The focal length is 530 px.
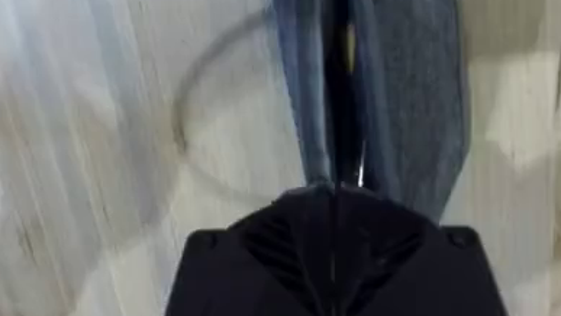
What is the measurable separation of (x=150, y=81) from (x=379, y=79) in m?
0.159

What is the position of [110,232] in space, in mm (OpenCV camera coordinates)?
(-109, 49, 355)

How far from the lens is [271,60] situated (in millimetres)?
292

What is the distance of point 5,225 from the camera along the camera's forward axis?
1.220 ft

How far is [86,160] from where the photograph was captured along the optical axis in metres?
0.340

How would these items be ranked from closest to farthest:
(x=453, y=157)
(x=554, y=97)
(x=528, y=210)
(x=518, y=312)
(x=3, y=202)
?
(x=453, y=157) < (x=554, y=97) < (x=528, y=210) < (x=518, y=312) < (x=3, y=202)

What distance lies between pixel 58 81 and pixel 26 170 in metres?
0.066

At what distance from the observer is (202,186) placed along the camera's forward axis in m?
0.329

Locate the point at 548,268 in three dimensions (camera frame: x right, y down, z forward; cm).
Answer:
(15.7, 6.5, 29.7)

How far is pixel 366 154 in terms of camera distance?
201 mm

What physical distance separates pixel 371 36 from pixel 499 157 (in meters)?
0.129

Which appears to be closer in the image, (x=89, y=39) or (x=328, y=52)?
(x=328, y=52)

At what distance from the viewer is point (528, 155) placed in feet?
0.911

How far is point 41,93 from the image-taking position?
1.084 ft

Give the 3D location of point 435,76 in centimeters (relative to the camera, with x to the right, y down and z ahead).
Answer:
(6.5, -3.4, 21.7)

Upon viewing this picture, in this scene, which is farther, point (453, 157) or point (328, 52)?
point (453, 157)

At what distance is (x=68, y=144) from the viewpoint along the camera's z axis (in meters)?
0.339

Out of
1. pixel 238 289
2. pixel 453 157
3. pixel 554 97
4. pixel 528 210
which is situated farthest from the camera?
pixel 528 210

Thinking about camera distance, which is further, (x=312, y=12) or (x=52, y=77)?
(x=52, y=77)

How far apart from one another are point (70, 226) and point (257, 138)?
0.145 metres

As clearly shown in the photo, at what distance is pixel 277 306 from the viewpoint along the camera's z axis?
5.32 inches

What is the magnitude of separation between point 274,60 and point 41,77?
0.465ft

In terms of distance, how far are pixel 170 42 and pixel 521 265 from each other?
0.239 metres
